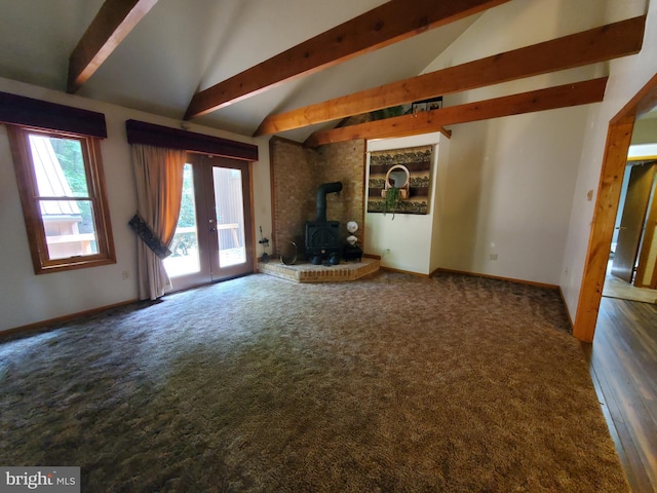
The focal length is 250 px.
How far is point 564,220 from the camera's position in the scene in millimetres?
3777

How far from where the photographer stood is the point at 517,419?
5.07 feet

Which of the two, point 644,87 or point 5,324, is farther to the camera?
point 5,324

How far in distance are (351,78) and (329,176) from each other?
1.96m

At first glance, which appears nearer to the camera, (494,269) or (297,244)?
(494,269)

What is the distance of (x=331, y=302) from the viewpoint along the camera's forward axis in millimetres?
3379

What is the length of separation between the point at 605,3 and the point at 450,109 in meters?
1.81

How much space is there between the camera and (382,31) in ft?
6.13

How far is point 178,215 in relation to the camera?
3518 millimetres

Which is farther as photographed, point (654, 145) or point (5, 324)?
point (654, 145)

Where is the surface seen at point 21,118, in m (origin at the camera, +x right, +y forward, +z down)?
(-2.89, 2.35, -1.20)

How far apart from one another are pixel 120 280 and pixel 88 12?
2729mm

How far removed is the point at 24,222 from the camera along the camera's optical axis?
252 cm

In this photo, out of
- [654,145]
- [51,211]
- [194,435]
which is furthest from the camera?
[654,145]

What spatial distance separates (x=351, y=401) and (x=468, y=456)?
69 centimetres

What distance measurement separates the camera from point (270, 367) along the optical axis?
204 centimetres

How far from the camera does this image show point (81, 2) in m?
2.07

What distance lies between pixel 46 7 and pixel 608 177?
16.1 ft

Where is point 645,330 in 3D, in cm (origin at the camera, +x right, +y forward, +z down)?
(333, 263, 88)

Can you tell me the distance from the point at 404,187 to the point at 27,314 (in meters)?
5.18

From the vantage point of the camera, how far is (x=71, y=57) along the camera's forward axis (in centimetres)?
239

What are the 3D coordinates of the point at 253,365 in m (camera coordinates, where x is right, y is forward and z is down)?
(-0.62, 2.07, 0.98)

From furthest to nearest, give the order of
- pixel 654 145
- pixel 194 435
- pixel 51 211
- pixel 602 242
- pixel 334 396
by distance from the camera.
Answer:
pixel 654 145 → pixel 51 211 → pixel 602 242 → pixel 334 396 → pixel 194 435
